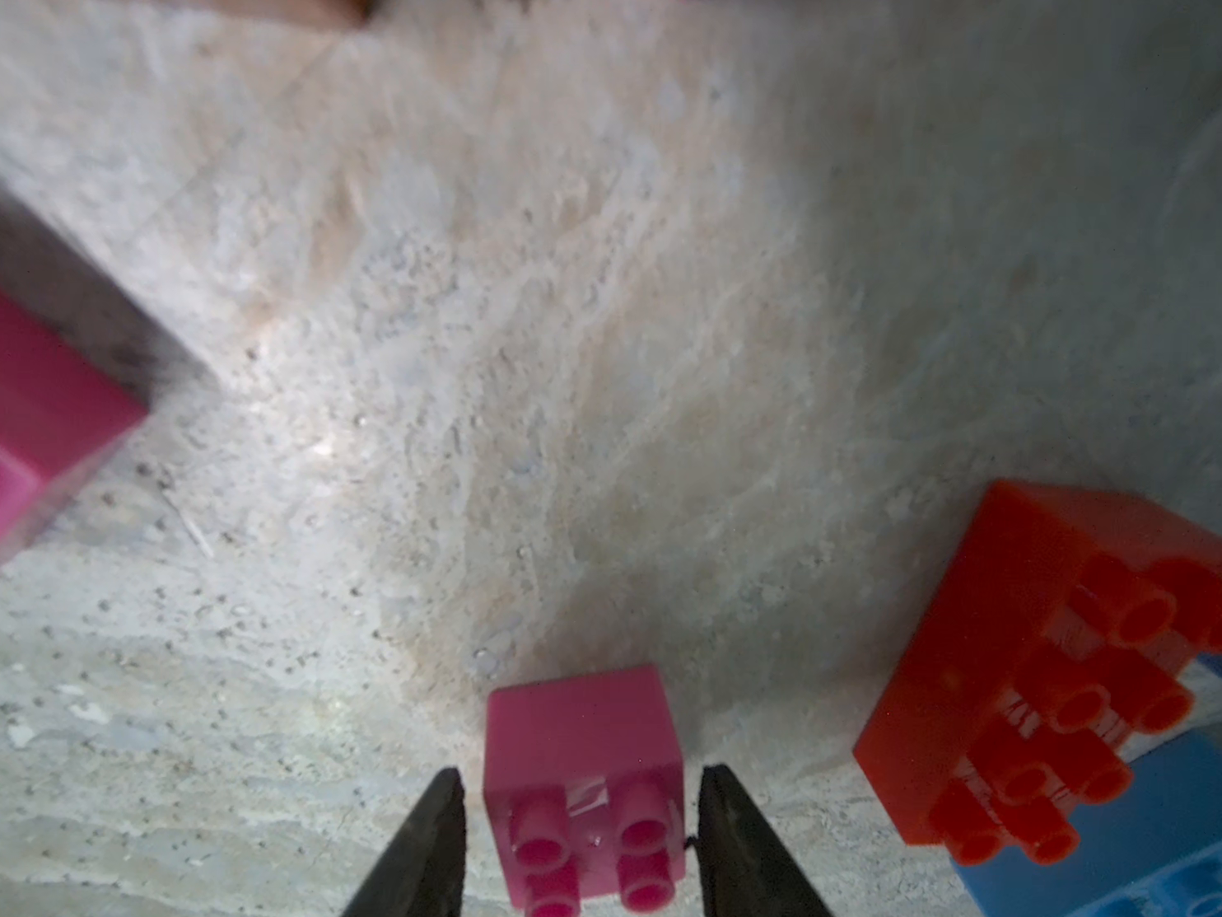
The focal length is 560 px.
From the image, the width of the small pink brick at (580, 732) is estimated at 3.0 centimeters.
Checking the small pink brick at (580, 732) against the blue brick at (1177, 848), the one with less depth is the small pink brick.
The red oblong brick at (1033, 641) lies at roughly 8.4 centimeters from the camera.
